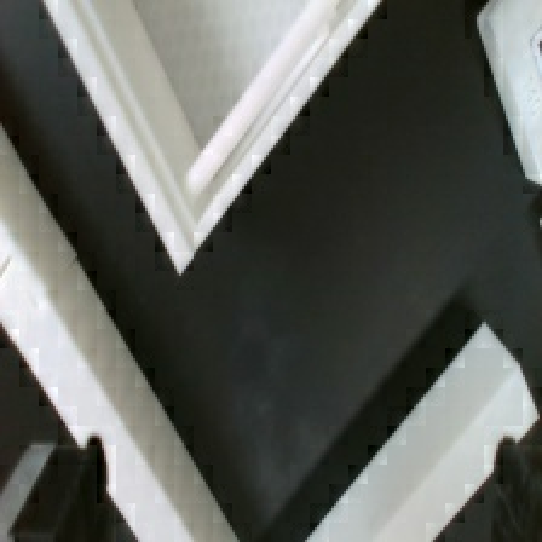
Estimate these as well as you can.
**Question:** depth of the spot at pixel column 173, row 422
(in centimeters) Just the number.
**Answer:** 20.7

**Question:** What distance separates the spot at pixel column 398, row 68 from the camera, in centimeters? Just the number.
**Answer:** 18.2

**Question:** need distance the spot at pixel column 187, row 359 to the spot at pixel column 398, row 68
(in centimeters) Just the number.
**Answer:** 13.3

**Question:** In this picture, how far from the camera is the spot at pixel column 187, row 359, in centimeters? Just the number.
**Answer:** 20.2

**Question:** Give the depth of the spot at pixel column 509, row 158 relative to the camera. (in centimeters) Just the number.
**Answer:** 19.1

